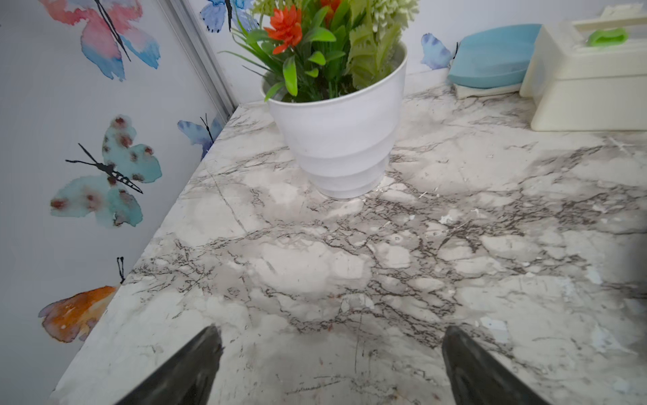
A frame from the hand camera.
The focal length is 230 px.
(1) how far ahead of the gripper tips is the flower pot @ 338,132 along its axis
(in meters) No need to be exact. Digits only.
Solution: 0.12
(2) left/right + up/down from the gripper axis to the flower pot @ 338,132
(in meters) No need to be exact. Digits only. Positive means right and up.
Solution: 0.01, 0.06
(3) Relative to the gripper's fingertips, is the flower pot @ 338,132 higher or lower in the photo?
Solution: higher
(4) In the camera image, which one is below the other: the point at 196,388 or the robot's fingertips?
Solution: the point at 196,388
